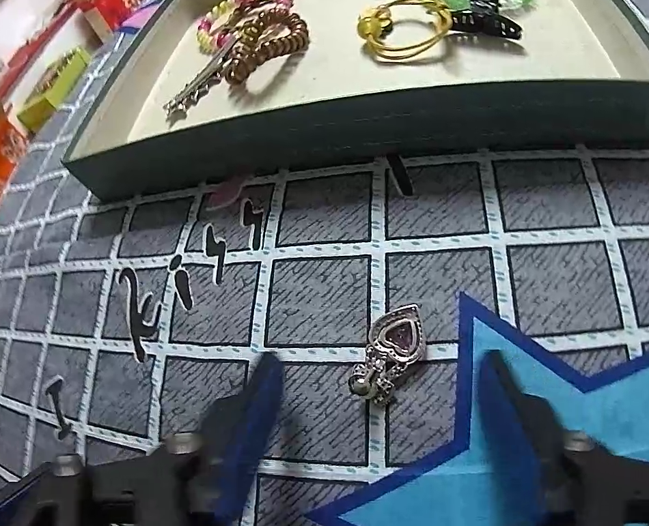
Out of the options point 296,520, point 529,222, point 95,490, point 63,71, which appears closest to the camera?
point 95,490

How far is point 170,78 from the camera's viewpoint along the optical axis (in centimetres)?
25.7

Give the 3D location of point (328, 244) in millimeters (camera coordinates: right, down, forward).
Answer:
(1, -7, 158)

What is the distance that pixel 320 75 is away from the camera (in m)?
0.20

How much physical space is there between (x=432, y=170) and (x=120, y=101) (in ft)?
0.65

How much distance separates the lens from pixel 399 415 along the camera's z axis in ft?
0.40

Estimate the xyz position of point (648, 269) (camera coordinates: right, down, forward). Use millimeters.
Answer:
(114, 3, 116)

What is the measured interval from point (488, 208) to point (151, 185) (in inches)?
6.29

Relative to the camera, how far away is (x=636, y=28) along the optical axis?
131 millimetres

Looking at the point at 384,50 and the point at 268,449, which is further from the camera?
the point at 384,50

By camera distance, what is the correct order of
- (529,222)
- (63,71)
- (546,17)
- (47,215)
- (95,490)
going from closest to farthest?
(95,490), (529,222), (546,17), (47,215), (63,71)

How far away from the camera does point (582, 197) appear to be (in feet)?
0.45

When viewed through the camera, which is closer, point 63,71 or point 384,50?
point 384,50

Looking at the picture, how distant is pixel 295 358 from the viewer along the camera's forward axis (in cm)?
14.2

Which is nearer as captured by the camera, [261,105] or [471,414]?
[471,414]

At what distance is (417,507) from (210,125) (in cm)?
15.6

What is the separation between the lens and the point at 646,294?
0.11 metres

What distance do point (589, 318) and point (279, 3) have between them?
0.840 feet

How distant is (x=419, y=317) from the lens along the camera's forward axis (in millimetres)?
134

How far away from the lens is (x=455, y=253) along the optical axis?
0.14m

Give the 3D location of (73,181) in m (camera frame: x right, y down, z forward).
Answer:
(-0.167, -0.052, 0.238)

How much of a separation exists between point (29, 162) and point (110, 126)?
0.13 meters
